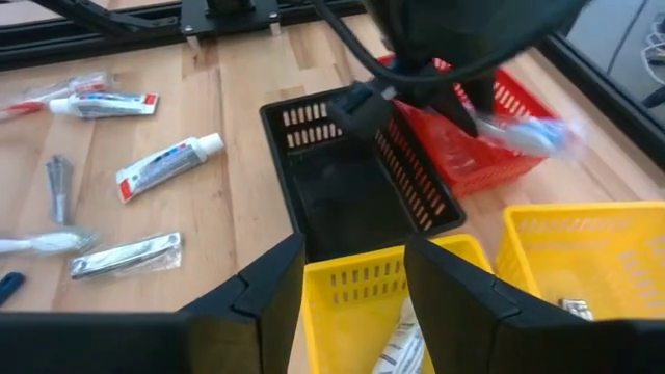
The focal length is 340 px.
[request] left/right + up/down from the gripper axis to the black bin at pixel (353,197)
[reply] right by 0.010 meters, down by 0.055 meters
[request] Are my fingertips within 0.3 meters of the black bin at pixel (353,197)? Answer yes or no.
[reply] yes
